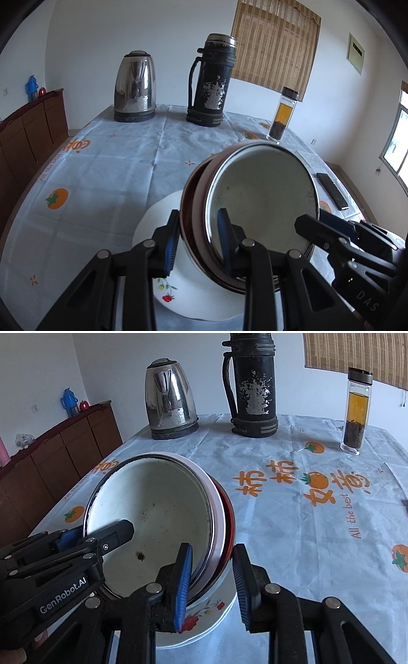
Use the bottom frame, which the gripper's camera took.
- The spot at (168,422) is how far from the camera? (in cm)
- ~58.0 cm.
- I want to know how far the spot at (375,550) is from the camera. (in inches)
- ~8.1 in.
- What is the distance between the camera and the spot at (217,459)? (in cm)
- ~45.3 cm.
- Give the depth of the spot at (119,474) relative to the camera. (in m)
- ~0.153 m.
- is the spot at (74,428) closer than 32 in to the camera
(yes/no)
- No.
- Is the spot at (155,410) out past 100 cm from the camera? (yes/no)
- No.
